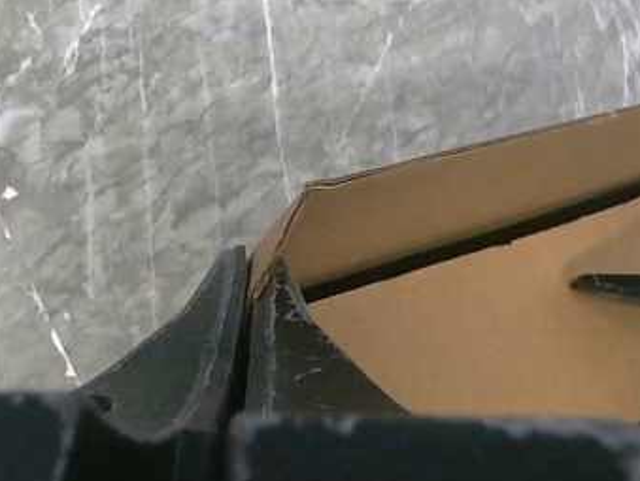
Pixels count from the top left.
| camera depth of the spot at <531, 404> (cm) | 20.4 |
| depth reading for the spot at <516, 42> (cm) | 50.0 |
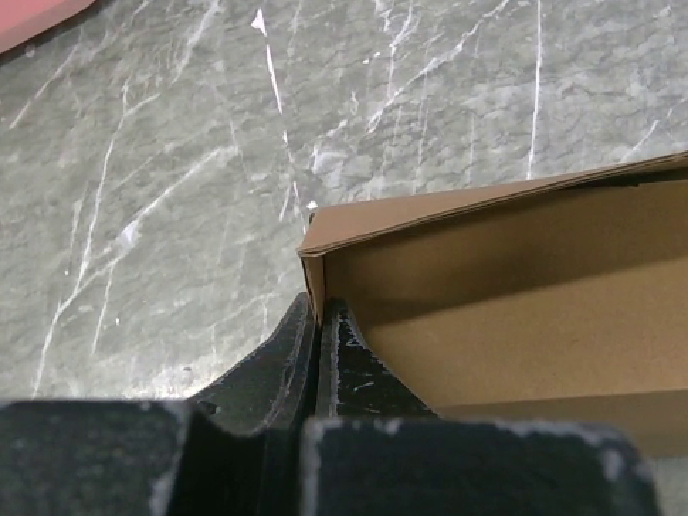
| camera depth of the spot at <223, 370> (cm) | 33.5 |
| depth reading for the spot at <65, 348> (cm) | 34.4 |
